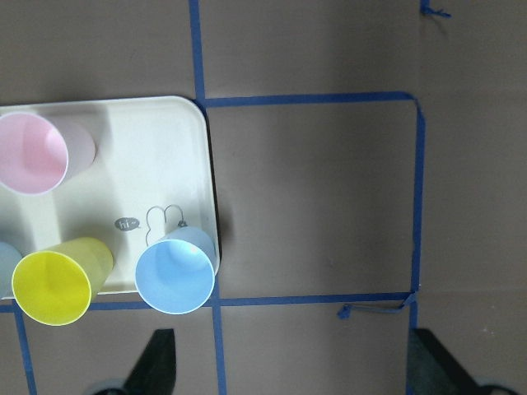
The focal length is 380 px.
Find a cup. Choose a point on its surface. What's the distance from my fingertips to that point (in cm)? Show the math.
Where the fingertips would meet: at (295, 335), depth ~ 16.0 cm
Cup: at (58, 280), depth ~ 41.4 cm
Forward = object depth - fingertip depth = 41.4 - 16.0 = 25.4 cm
Right of the fingertips ~ -23.8 cm
Down from the fingertips ~ 3.1 cm
Straight-line distance = sqrt(forward**2 + right**2 + down**2) = sqrt(25.4**2 + (-23.8)**2 + 3.1**2) = 34.9 cm
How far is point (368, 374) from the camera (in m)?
0.483
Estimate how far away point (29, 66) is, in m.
0.404
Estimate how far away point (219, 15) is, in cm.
39.5
